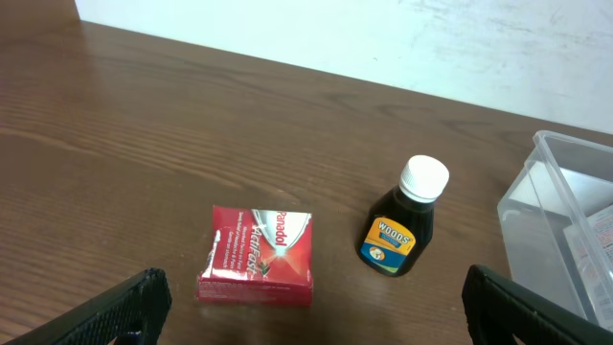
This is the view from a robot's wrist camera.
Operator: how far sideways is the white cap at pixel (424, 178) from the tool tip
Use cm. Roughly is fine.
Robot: 8 cm right.
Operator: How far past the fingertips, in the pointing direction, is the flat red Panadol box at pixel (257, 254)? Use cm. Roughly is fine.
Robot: Around 12 cm to go.
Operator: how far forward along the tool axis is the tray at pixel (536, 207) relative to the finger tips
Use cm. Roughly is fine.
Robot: 18 cm in the pointing direction.
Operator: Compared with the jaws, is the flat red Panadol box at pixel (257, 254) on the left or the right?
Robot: Looks like left.
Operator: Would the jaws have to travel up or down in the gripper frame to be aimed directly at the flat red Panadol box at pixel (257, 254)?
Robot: Move the gripper down.
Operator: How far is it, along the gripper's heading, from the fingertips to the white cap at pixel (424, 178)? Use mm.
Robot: I'd say 120 mm.
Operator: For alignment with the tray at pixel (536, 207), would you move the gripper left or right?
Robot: Right!
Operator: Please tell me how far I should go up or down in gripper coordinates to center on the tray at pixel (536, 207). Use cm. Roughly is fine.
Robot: Move 9 cm down.
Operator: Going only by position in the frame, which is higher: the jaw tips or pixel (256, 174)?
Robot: In the frame, pixel (256, 174) appears higher than the jaw tips.
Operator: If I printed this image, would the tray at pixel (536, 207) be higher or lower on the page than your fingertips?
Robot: The tray at pixel (536, 207) is higher in the image.
